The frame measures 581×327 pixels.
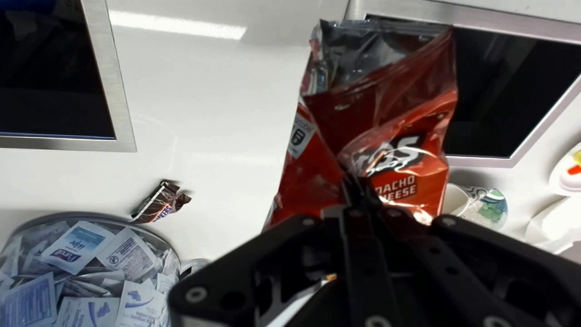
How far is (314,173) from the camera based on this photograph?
158mm

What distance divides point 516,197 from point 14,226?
68.2cm

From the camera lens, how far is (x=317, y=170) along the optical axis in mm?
157

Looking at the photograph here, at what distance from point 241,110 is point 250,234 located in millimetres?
223

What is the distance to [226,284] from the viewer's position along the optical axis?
8.9cm

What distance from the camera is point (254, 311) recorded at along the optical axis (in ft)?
0.291

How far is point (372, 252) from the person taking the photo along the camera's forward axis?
0.316 ft

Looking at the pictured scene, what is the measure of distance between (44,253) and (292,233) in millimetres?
385

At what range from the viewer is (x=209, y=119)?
0.332m

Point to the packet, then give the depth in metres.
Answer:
(399,136), 0.150 metres

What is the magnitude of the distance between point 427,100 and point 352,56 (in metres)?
0.038

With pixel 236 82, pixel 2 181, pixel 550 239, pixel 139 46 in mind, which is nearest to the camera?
pixel 139 46

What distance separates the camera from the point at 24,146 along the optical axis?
325 millimetres

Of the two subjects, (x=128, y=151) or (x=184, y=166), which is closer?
(x=128, y=151)

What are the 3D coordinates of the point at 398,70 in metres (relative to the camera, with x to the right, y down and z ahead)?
(0.046, -0.041, 0.144)

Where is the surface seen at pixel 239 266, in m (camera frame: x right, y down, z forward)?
(-0.015, 0.029, 0.096)

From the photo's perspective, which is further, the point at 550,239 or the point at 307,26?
the point at 550,239

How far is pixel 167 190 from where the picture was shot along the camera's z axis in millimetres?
386
